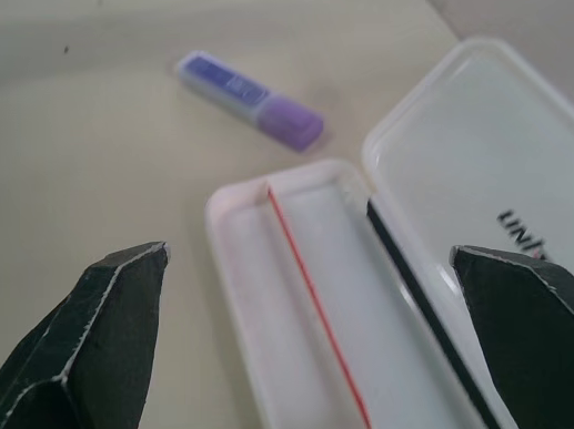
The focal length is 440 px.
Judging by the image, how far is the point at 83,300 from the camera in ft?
0.223

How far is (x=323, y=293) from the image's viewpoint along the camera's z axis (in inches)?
8.65

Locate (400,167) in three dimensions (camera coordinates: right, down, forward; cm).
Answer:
(5.6, -2.3, 21.9)

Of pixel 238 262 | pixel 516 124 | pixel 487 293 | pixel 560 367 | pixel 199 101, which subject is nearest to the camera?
pixel 560 367

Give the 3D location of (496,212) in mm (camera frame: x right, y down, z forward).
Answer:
(87, -1, 184)

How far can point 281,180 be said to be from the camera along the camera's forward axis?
0.846 feet

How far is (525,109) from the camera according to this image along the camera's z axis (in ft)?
0.563

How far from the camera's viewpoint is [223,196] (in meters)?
0.252

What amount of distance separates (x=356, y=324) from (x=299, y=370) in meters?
0.035

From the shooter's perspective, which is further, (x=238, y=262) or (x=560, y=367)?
(x=238, y=262)

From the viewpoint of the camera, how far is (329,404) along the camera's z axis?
0.192 metres

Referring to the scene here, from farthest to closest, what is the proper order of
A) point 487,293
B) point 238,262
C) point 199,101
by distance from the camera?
point 199,101 → point 238,262 → point 487,293

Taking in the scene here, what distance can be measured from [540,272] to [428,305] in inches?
5.62

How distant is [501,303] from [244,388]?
142mm

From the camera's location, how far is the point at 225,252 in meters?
0.234

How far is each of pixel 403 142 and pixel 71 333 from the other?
0.603 feet

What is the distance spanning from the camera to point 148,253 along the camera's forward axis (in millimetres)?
90

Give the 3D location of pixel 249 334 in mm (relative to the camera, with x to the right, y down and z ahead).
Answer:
(-18, 57, 209)

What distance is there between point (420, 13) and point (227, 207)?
0.797ft

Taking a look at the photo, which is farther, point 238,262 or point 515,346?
point 238,262

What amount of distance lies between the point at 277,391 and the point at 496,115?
15.0 cm

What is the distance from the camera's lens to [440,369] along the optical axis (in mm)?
198

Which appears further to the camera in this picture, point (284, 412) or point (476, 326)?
point (284, 412)
